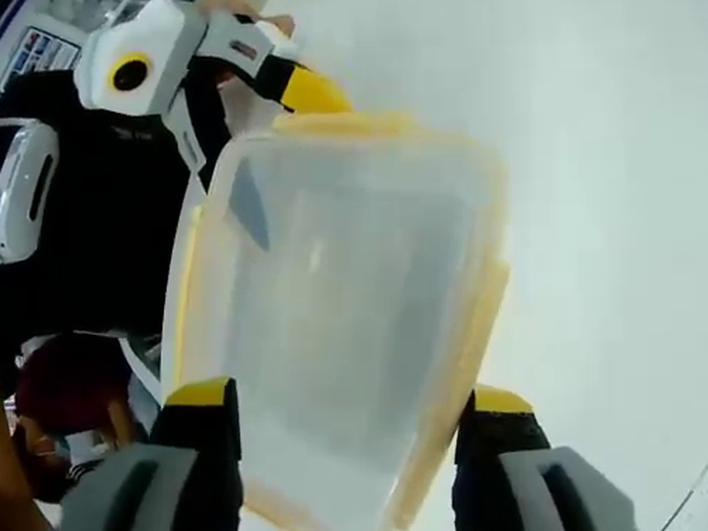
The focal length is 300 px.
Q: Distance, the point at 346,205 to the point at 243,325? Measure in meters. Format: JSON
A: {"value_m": 0.122}
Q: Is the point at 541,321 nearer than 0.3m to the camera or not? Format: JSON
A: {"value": true}
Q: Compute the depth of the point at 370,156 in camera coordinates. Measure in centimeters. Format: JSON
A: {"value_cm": 19.0}
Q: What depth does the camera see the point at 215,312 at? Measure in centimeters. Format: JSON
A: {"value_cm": 23.4}
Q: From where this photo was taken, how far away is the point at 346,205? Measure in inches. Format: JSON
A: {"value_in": 7.6}
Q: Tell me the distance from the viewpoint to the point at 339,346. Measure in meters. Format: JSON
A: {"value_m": 0.189}
